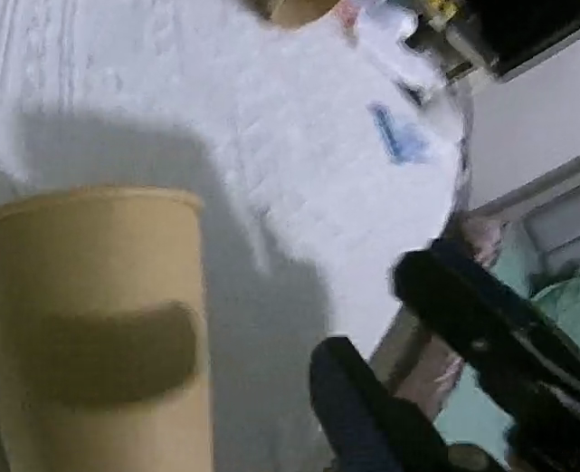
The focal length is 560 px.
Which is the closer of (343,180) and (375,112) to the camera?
(343,180)

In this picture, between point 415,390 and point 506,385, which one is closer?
point 506,385

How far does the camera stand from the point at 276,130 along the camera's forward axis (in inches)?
13.25

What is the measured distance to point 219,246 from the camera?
10.03 inches

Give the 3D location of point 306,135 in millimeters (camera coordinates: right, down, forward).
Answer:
(12, -65, 365)

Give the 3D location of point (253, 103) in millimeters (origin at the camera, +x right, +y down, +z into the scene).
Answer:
(-20, -79, 327)

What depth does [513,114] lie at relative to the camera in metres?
2.050

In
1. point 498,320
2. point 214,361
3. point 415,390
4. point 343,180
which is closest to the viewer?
point 498,320

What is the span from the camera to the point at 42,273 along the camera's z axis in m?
0.114

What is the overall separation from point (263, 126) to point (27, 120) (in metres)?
0.160

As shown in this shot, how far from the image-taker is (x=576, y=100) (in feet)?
6.281

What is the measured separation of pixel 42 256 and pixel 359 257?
26.8 centimetres

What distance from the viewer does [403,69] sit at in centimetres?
57.5

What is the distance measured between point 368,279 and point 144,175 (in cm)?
18.2

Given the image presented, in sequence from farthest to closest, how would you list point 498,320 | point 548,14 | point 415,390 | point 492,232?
1. point 492,232
2. point 548,14
3. point 415,390
4. point 498,320

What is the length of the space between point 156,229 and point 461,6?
1767 millimetres

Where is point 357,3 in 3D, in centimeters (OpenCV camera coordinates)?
(8.3, -23.9, 55.1)

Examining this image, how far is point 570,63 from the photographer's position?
187.2 centimetres

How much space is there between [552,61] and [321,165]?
192.6 centimetres

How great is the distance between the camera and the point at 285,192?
0.318 m

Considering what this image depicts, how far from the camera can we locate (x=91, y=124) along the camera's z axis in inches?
8.56

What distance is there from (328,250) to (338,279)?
1.8 centimetres

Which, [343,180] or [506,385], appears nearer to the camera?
[506,385]
